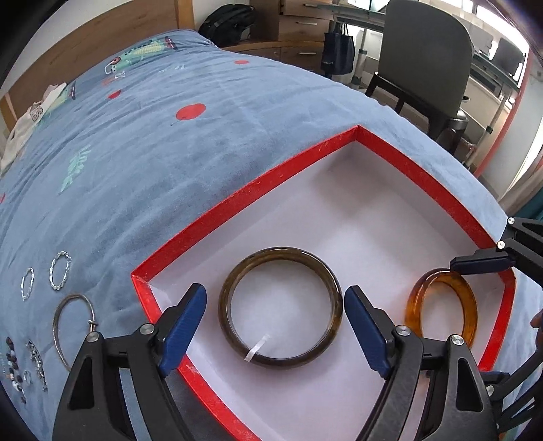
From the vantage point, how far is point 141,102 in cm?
27.7

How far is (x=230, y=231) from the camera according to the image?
0.13 metres

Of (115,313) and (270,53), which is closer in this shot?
(115,313)

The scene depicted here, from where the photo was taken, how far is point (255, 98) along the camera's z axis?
0.814 ft

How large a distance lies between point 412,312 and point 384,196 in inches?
3.89

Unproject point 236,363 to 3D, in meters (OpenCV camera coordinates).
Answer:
(-0.023, 0.076, 0.101)

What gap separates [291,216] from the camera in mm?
150

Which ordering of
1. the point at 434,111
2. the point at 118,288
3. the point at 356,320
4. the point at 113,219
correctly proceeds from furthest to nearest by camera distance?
the point at 434,111 > the point at 113,219 > the point at 118,288 > the point at 356,320

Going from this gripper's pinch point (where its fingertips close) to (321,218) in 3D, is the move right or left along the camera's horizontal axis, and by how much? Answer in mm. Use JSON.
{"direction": "right", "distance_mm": 34}

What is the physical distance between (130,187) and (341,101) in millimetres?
296

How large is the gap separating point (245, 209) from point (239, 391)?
112 mm

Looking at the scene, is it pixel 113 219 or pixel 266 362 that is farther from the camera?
pixel 113 219

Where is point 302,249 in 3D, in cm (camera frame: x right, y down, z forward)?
(1.7, 1.2, 13.0)

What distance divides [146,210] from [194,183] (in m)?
0.05

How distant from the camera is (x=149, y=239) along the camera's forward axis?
136mm

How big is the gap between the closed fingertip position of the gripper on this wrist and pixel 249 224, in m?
0.04

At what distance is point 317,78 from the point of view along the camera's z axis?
1.097 feet

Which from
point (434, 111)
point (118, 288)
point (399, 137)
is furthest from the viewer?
point (434, 111)

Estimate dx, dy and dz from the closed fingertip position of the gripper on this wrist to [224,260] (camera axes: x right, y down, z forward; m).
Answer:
(-0.033, -0.016, 0.002)

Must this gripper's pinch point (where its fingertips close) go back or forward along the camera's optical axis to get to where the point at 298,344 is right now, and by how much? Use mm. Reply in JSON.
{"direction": "back", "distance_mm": 23}

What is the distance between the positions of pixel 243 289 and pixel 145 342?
7.1cm

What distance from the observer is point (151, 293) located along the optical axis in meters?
0.10

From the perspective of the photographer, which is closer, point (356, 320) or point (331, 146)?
point (356, 320)

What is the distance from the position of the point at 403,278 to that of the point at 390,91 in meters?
0.92

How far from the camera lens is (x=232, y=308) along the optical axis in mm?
117

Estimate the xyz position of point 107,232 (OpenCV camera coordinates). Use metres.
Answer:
(-0.147, 0.001, 0.139)

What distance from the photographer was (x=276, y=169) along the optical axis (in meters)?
0.13
